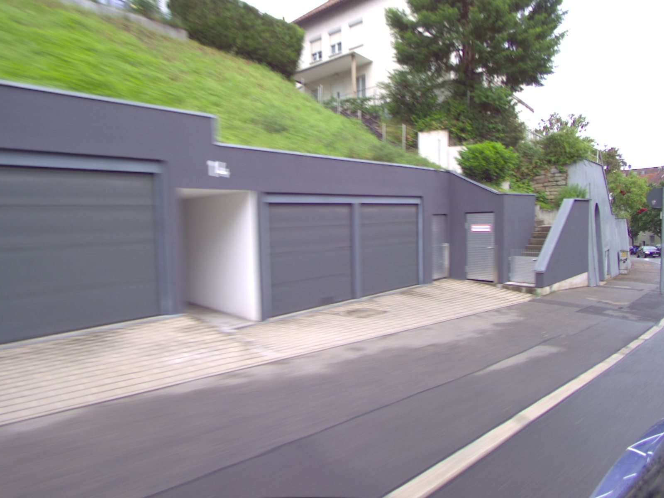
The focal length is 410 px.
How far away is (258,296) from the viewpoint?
7.87 meters

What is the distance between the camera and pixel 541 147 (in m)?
15.2

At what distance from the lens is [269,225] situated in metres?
8.15

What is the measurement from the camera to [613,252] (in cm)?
1767

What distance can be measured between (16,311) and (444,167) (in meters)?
10.9

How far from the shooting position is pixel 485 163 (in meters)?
11.9

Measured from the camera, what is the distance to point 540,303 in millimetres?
9601

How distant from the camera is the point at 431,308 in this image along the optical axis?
8605 mm

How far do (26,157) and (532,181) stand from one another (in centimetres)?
1474

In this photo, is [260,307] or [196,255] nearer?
[260,307]

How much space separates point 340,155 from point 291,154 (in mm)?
1452

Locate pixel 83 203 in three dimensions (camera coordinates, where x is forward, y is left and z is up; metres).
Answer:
(5.77, 3.60, 0.64)

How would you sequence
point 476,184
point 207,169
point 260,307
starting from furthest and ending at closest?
point 476,184 > point 260,307 > point 207,169

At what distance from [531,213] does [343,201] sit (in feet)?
22.0

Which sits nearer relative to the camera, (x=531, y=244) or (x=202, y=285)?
(x=202, y=285)

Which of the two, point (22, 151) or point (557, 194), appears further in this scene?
point (557, 194)

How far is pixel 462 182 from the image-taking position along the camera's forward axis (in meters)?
12.5

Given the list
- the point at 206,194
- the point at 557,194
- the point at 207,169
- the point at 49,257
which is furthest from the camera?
the point at 557,194

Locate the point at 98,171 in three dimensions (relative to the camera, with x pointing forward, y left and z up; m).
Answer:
(5.91, 3.46, 1.10)

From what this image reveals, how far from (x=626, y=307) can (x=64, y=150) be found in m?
11.3

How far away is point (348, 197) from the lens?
9.62 meters

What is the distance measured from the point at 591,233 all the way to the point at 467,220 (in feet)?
15.0

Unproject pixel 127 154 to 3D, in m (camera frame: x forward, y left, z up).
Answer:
(6.07, 3.11, 1.38)
